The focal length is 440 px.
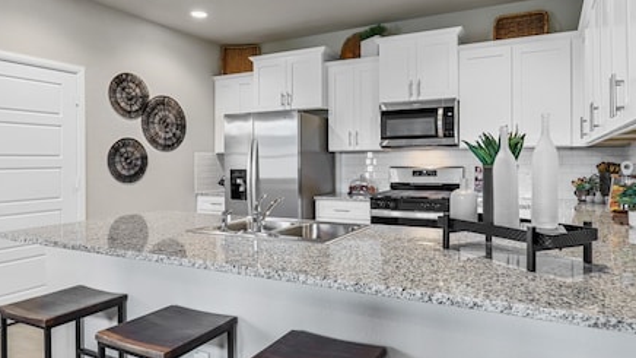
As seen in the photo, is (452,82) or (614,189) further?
(452,82)

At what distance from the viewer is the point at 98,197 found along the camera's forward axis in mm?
3942

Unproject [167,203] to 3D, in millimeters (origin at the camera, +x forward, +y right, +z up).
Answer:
(4583, -1528, -244)

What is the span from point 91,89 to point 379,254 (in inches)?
134

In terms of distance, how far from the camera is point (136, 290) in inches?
79.7

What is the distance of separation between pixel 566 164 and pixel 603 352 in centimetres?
302

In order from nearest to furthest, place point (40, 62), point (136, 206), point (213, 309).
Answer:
point (213, 309) < point (40, 62) < point (136, 206)

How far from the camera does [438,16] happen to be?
13.5 ft

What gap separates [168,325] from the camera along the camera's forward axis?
1641 mm

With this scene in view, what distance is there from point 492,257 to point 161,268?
135 cm

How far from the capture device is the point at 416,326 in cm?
139

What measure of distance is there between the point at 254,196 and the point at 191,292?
0.49 metres

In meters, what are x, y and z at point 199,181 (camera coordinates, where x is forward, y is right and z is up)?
(5.00, -1.32, -0.02)

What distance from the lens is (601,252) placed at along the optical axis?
1.42m

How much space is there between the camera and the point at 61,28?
3624 millimetres

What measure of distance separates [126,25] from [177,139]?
1195 millimetres

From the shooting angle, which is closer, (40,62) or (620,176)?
(620,176)

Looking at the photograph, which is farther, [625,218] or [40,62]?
[40,62]

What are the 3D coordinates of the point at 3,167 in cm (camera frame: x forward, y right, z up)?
(330, -227, 9)

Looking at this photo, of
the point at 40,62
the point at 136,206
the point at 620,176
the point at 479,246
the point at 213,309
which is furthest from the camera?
the point at 136,206

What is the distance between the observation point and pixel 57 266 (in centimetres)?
228

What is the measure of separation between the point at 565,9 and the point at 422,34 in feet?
3.97

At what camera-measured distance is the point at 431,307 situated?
1363 mm
